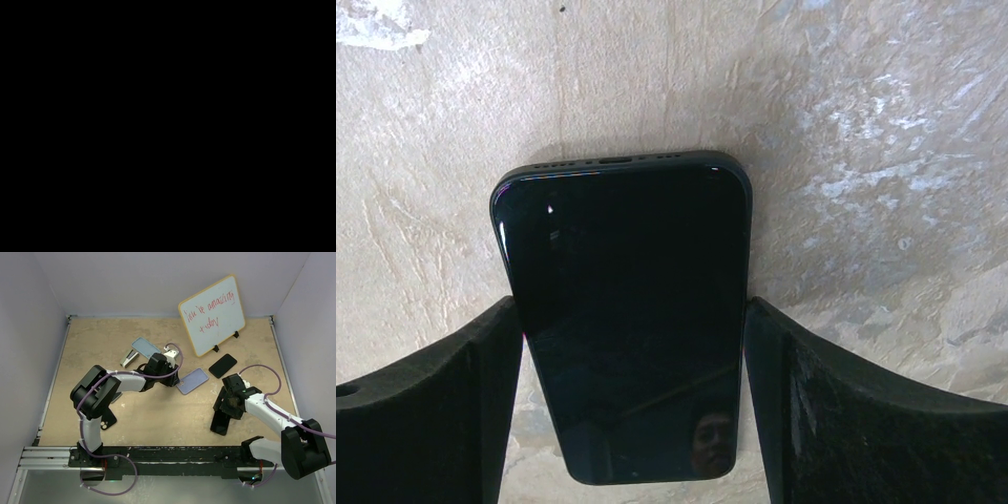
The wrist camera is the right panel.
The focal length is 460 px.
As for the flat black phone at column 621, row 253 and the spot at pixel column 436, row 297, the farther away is the spot at pixel column 436, row 297.
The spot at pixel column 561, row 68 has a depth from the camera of 4.5 inches.
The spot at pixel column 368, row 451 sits 2.3 inches from the camera.
